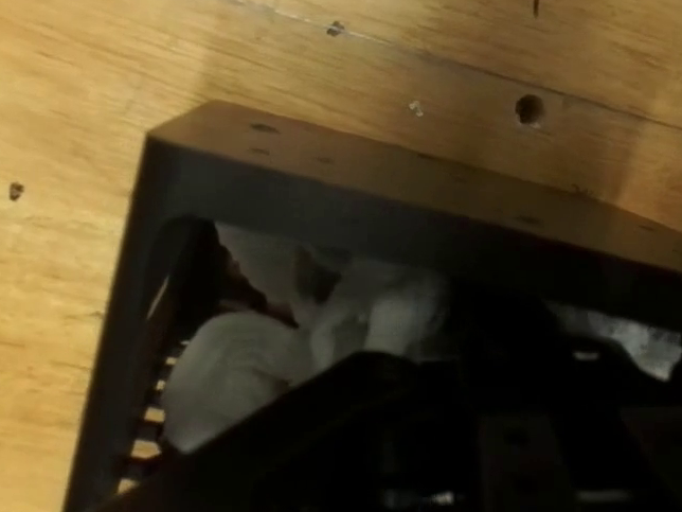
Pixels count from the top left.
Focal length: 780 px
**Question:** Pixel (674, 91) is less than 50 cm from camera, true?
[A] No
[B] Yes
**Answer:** B

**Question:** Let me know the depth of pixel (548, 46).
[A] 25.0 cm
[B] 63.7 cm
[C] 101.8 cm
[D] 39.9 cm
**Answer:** A

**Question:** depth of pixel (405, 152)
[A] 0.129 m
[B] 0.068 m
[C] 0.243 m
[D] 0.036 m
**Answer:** C

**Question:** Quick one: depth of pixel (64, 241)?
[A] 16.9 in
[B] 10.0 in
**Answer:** B

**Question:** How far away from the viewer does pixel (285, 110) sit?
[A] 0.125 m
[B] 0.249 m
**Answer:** B

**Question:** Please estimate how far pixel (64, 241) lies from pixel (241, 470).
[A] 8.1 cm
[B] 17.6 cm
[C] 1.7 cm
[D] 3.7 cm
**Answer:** B

